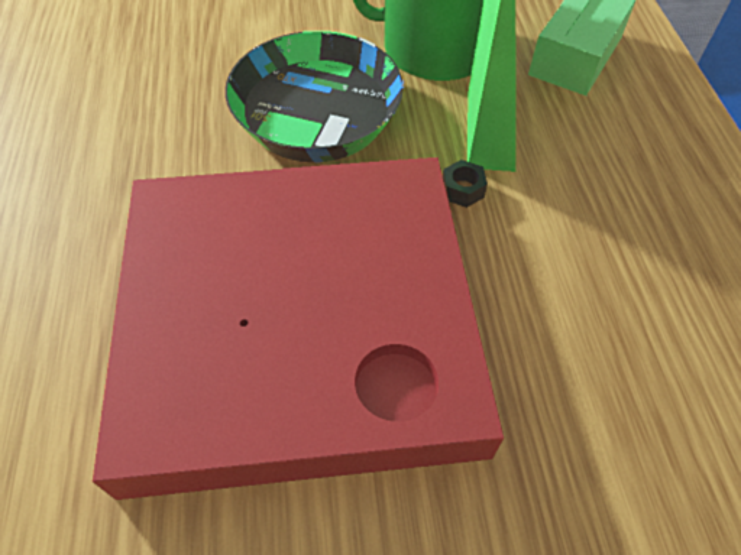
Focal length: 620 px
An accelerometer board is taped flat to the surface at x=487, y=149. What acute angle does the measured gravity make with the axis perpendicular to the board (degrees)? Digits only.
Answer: 90
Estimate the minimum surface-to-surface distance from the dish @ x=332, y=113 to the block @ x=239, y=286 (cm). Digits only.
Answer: 2.1
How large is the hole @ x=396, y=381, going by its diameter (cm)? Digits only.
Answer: 4.0
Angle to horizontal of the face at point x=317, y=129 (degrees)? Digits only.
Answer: 0
